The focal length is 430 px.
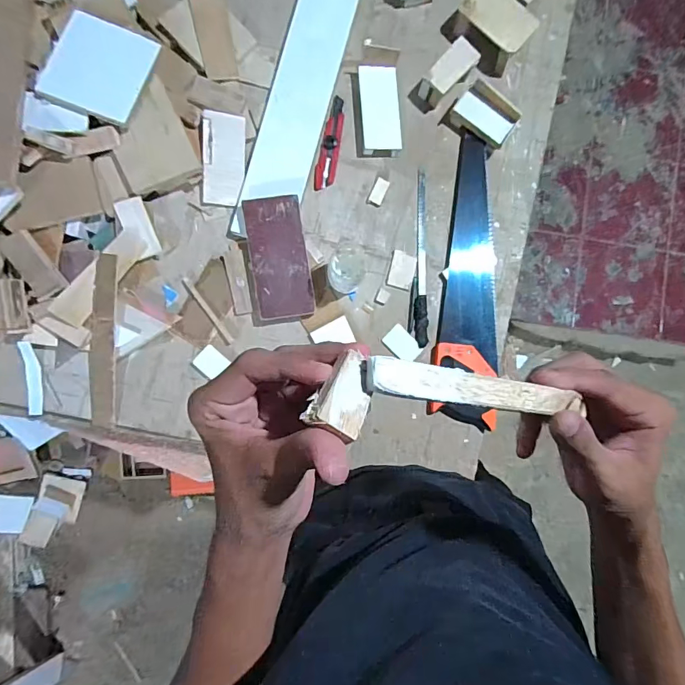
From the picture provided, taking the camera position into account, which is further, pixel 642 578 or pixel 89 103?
pixel 89 103

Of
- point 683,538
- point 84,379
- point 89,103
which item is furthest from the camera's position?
point 683,538

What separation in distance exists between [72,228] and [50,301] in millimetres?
118

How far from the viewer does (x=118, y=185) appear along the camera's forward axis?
71.9 centimetres

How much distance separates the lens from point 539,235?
4.308 feet

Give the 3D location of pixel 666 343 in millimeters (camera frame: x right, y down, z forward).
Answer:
(1067, 1, 1313)

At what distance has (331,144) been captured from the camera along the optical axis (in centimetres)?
75.0

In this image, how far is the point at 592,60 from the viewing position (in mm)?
1334

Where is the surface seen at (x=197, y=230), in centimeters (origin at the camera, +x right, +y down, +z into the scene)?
(-23.7, -18.7, 75.3)

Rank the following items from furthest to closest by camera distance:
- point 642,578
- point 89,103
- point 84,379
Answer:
point 84,379
point 89,103
point 642,578

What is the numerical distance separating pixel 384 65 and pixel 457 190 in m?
0.237

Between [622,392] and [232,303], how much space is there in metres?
0.611

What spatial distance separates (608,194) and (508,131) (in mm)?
840

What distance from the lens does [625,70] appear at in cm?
132.0

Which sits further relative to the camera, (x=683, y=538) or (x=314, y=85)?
(x=683, y=538)

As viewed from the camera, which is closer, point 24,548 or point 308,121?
point 308,121

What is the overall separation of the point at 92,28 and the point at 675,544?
2.037m

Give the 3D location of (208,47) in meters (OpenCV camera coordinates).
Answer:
(-0.213, -0.479, 0.739)

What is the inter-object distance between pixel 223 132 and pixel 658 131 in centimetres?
141.3

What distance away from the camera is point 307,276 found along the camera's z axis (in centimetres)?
71.6

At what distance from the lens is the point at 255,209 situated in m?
0.707

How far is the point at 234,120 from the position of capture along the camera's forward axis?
72.9 centimetres

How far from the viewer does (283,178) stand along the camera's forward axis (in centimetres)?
74.1
